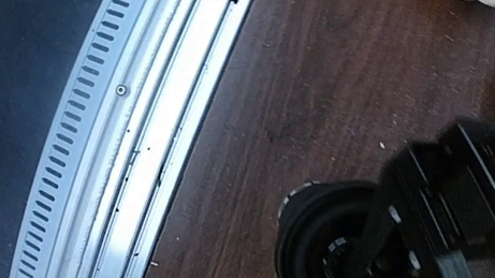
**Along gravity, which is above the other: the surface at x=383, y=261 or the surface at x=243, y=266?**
surface at x=383, y=261

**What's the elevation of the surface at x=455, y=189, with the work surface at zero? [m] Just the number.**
0.188

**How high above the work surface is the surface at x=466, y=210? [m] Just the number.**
0.193

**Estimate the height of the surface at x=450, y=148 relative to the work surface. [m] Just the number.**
0.182

